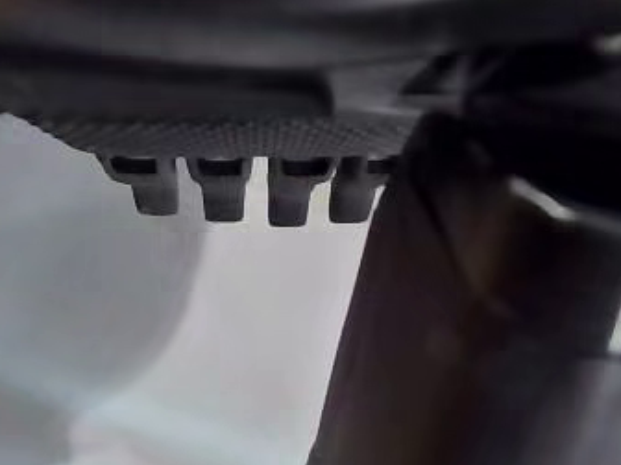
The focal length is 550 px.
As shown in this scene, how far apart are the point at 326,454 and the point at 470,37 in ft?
0.163

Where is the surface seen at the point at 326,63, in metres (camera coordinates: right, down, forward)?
(0.001, -0.015, 0.052)

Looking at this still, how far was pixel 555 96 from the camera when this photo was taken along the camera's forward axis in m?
0.055

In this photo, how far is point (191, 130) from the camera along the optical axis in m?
0.068

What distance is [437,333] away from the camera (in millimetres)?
53

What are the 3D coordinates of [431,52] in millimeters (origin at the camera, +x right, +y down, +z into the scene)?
(10, -15, 52)

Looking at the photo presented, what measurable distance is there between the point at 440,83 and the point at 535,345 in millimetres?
25

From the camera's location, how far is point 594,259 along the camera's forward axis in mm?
47

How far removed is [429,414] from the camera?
0.054m

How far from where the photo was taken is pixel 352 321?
0.068 metres

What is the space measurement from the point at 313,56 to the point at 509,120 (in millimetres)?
20

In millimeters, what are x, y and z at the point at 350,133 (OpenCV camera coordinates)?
(5, -12, 70)

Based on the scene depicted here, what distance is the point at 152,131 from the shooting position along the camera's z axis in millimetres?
70

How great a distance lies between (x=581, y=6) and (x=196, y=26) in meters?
0.032

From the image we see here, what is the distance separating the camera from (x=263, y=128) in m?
0.067

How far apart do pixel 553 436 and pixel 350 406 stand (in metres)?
0.022

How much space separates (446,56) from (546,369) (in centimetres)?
2.8

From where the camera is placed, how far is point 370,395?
2.40 inches
